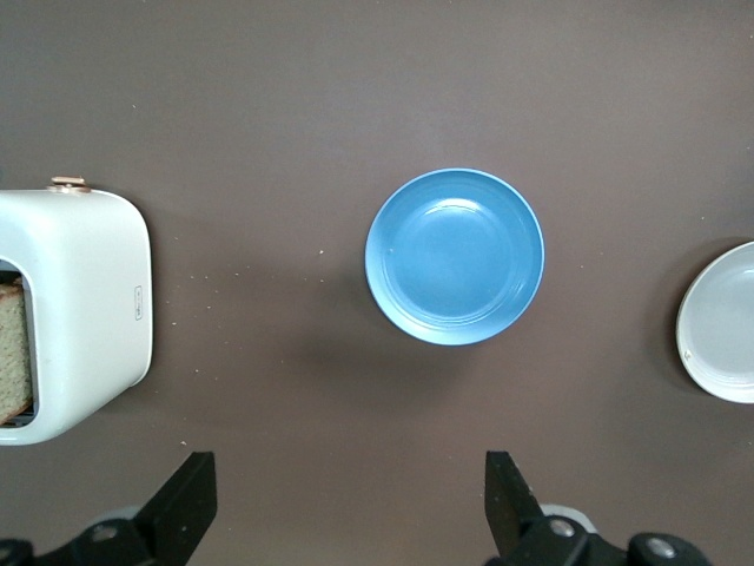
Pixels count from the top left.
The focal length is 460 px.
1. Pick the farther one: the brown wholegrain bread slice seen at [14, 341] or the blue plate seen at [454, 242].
blue plate
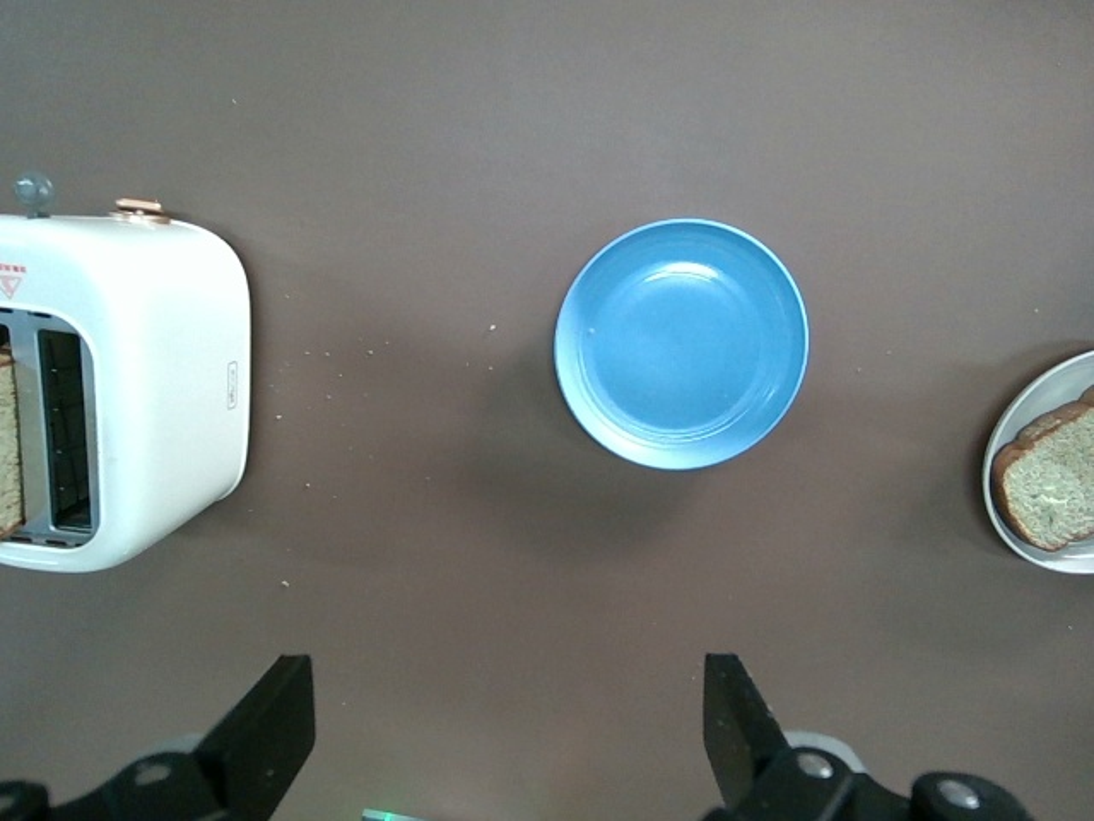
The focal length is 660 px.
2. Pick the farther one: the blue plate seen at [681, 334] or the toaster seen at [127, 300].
blue plate
